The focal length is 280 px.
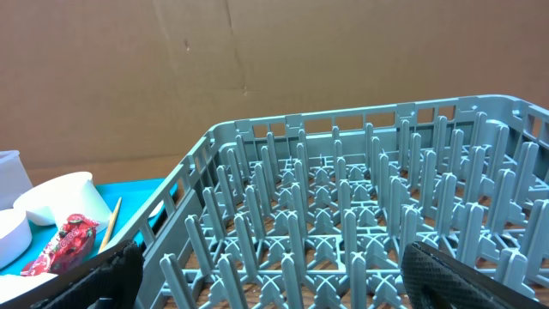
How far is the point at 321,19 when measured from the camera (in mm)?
512

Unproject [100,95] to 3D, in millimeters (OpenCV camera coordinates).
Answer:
(-393, -132, 634)

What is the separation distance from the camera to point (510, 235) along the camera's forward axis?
0.987ft

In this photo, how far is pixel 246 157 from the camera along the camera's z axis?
0.484 m

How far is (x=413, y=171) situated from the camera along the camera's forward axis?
0.404m

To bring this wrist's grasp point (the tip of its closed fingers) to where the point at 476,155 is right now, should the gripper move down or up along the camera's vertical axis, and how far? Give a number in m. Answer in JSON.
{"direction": "up", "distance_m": 0.032}

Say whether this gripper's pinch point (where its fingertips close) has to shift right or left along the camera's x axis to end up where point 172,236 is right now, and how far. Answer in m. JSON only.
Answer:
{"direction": "left", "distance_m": 0.115}

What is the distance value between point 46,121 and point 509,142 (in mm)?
947

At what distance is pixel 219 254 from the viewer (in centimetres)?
34.5

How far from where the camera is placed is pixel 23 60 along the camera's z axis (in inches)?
24.40

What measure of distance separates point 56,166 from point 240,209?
616 mm

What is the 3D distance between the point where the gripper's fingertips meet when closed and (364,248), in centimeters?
24.5

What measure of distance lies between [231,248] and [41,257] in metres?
0.250

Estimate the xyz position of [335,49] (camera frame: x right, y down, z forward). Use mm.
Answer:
(122, -199, 532)

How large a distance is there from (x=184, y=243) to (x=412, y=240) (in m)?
0.257

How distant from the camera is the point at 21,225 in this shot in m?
0.402

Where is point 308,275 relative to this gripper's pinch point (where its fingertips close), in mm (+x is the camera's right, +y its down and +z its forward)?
(36, 86, 182)

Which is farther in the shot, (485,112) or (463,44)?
(463,44)

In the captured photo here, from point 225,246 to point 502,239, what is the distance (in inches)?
12.49

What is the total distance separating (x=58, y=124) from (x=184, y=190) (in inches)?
20.95

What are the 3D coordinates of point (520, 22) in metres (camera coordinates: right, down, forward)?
(0.430, -0.226, 0.479)

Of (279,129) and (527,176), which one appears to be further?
(279,129)

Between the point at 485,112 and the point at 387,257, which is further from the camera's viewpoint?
the point at 485,112

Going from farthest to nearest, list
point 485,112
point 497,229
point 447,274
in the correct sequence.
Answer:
point 485,112 > point 497,229 > point 447,274

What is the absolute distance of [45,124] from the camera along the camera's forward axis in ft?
2.253

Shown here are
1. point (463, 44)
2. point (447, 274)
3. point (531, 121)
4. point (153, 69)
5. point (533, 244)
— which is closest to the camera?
point (447, 274)

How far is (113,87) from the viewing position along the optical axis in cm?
62.1
